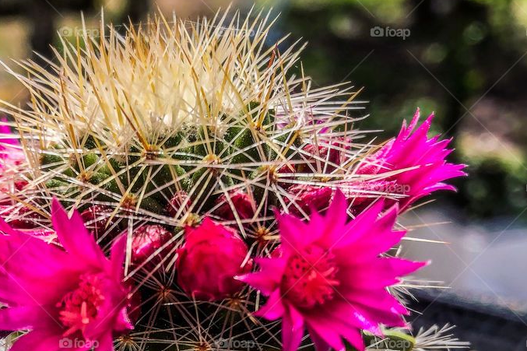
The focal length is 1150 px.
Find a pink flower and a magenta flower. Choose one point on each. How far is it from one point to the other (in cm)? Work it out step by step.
Pink flower: pixel (60, 294), depth ≈ 13.3 cm
Magenta flower: pixel (332, 277), depth ≈ 13.2 cm
Gap across the image ≈ 3.2 cm
Depth gap = 13.3 - 13.2 = 0.1 cm
Straight-line distance = sqrt(gap across the image^2 + depth gap^2) = sqrt(3.2^2 + 0.1^2) = 3.2 cm
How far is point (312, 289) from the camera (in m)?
0.131
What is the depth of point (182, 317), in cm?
14.3
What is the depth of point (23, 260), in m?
0.130
